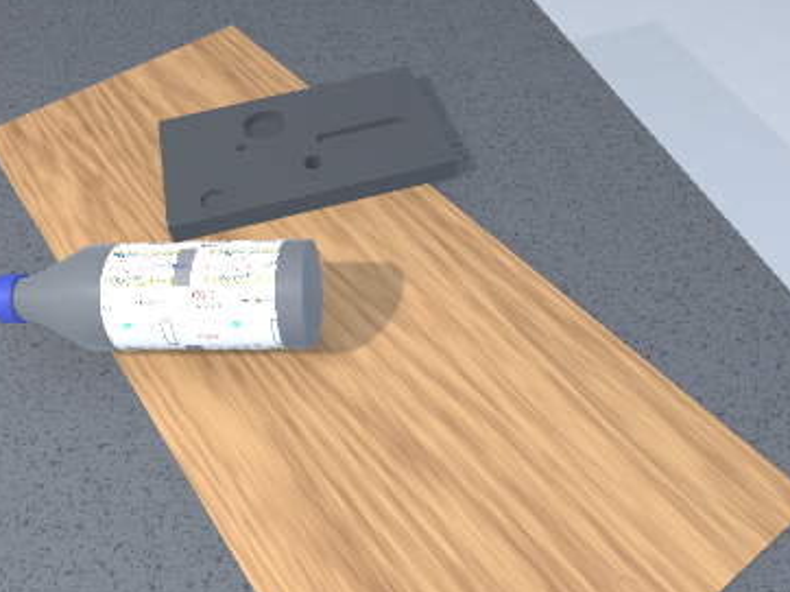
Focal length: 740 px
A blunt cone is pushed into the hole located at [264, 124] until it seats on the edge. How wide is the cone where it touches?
35 millimetres
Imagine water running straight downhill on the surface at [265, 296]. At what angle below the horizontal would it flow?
41 degrees
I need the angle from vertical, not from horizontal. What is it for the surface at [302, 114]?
90 degrees
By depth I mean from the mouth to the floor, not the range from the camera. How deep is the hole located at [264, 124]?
8 millimetres
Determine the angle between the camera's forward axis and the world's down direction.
40 degrees
